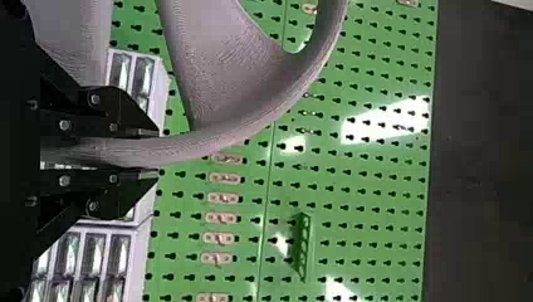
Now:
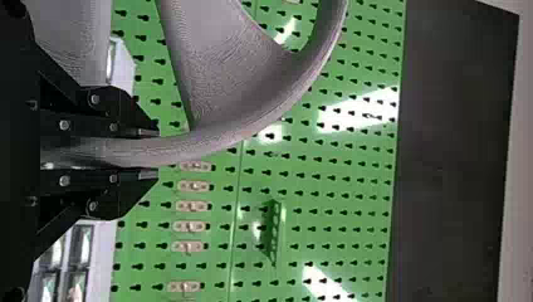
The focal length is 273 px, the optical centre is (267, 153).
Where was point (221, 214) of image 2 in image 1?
[250, 227]
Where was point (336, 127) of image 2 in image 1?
[366, 139]
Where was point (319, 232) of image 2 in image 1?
[349, 247]
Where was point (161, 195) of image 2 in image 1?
[191, 207]
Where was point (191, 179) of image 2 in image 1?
[221, 191]
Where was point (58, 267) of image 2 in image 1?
[97, 275]
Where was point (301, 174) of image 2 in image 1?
[330, 187]
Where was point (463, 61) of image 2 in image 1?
[500, 68]
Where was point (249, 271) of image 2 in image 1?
[277, 285]
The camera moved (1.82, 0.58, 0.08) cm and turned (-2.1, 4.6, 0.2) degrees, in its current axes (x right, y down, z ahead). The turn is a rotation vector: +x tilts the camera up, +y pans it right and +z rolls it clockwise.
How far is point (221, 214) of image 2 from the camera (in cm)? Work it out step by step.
Match in image 1: (250, 227)
Lens distortion: small
With the camera's turn undone = (250, 227) rotated by (2.1, -4.6, -0.2) degrees = (228, 217)
Parallax in x = 228 - 221 = 7 px, too small to triangulate
Estimated depth ≈ 68.7 cm
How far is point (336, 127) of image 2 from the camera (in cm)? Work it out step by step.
Match in image 1: (366, 139)
Lens distortion: small
With the camera's turn undone = (366, 139) rotated by (2.1, -4.6, -0.2) degrees = (342, 129)
Parallax in x = 342 - 336 = 6 px, too small to triangulate
Estimated depth ≈ 80.4 cm
